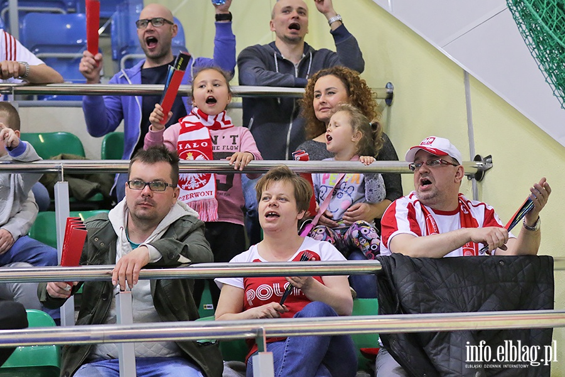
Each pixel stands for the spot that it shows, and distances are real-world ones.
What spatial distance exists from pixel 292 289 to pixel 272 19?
334 centimetres

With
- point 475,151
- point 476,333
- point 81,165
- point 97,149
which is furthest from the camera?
point 97,149

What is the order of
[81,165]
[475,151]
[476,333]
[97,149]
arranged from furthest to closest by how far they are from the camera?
[97,149], [475,151], [81,165], [476,333]

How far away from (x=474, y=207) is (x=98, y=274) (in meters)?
1.90

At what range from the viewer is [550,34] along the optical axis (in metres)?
3.33

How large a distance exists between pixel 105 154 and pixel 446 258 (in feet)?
12.2

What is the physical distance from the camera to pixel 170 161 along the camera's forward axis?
17.1 ft

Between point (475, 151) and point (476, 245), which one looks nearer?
point (476, 245)

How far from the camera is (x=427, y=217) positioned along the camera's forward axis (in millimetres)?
5238

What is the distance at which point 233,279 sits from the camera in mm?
5102

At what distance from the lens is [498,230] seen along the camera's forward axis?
464 centimetres

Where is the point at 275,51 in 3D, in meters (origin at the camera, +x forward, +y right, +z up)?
(8.05, -0.03, 0.68)

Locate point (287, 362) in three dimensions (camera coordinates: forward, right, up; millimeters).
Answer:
(4660, 15, -496)

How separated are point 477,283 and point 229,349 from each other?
52.3 inches

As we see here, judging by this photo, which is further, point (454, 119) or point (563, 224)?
point (454, 119)

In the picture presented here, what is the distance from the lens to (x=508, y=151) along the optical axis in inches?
240

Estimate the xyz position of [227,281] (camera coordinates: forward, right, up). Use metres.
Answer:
(5.12, -0.17, -0.29)

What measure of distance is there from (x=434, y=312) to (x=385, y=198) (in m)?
2.17

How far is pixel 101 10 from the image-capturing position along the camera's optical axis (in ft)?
35.0

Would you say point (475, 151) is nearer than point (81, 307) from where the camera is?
No

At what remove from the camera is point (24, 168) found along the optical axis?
5238 mm

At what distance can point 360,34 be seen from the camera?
8.52 metres

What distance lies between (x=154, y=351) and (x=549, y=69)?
1844 millimetres
